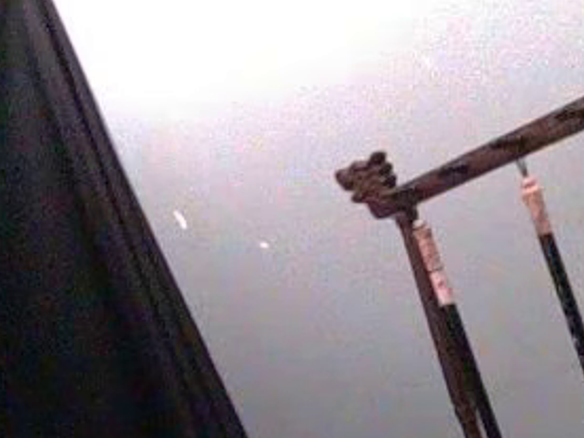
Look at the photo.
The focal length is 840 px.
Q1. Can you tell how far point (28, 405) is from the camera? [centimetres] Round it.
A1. 106

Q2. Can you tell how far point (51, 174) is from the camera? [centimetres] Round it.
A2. 118

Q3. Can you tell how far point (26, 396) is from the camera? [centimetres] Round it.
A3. 106

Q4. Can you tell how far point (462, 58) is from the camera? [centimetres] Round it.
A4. 64

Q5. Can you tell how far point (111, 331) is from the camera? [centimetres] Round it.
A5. 115

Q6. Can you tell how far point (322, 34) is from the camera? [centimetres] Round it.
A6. 77

